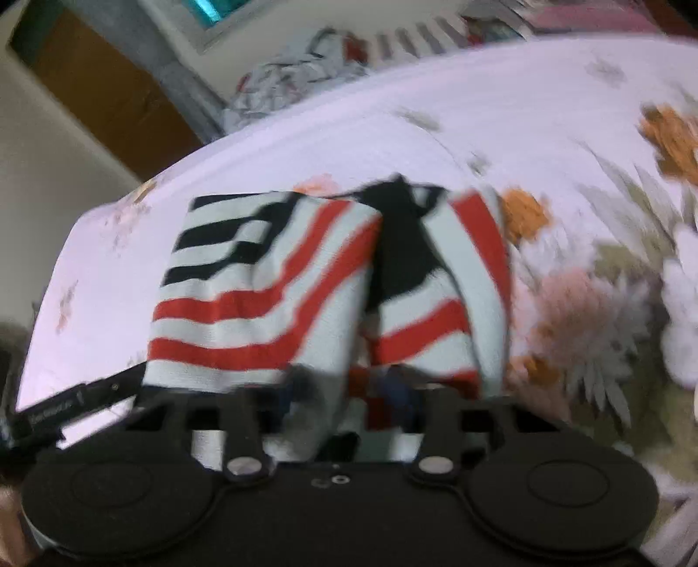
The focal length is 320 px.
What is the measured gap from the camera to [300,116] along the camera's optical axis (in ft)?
1.20

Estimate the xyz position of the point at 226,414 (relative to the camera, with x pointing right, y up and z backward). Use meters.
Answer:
(-0.030, -0.030, -0.075)

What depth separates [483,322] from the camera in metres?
0.14

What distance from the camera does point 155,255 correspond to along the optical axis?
14.45 inches

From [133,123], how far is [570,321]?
2479mm

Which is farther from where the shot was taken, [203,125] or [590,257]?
[203,125]

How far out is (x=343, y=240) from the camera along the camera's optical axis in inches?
6.86

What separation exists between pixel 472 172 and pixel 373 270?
0.380 ft

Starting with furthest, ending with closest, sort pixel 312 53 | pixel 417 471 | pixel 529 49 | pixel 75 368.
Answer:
1. pixel 312 53
2. pixel 75 368
3. pixel 529 49
4. pixel 417 471

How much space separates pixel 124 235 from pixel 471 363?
1.903 feet

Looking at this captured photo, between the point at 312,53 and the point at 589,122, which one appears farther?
the point at 312,53

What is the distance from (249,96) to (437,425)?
1.28 metres

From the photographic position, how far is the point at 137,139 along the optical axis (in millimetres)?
1755

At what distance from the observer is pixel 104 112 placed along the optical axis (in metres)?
1.51

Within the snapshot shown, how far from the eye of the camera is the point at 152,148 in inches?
72.12

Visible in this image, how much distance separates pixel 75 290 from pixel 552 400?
0.75m

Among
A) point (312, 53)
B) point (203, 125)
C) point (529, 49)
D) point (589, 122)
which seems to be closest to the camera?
point (589, 122)

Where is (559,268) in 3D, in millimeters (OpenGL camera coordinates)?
(121, 16, -153)

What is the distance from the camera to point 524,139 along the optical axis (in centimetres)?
20.1

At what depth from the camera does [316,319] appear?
158mm

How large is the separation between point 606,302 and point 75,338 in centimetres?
66.0

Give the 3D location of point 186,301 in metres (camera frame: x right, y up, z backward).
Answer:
(-0.100, -0.003, -0.187)

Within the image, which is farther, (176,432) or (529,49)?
(529,49)
